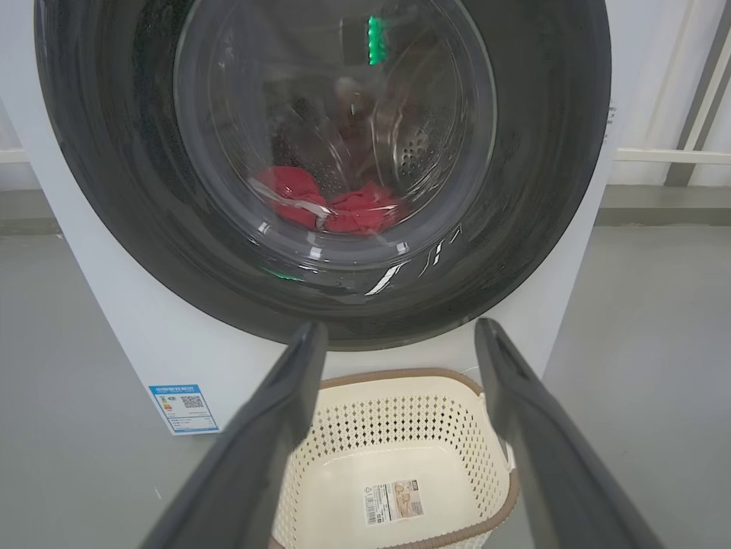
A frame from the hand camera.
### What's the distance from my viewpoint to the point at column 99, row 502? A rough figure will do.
That's 56 cm.

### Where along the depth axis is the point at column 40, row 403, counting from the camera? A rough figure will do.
About 72 cm.

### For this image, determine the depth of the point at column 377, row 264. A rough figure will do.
It's roughly 46 cm from the lens.

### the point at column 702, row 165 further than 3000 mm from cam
No

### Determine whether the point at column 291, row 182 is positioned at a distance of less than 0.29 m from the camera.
No

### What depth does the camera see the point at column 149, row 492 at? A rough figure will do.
Close to 57 cm.

